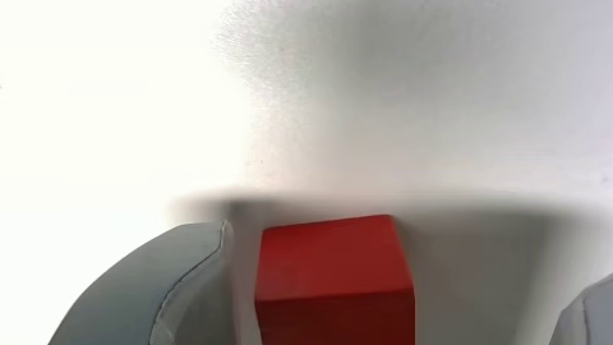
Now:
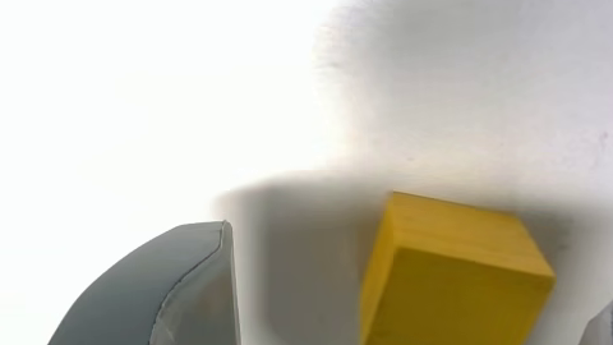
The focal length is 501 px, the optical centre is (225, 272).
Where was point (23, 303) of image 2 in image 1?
out of view
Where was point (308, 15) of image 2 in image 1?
out of view
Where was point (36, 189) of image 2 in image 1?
out of view
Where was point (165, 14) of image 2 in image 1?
out of view
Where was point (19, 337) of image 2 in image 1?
out of view
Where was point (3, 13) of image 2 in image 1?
out of view
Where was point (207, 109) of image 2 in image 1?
out of view
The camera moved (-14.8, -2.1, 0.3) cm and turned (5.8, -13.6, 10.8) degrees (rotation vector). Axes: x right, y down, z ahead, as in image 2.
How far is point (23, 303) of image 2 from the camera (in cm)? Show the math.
Same point in image 1: out of view, so can't triangulate
Estimated depth ≈ 22.4 cm
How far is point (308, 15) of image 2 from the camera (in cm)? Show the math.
Same point in image 1: out of view, so can't triangulate
Estimated depth ≈ 14.2 cm
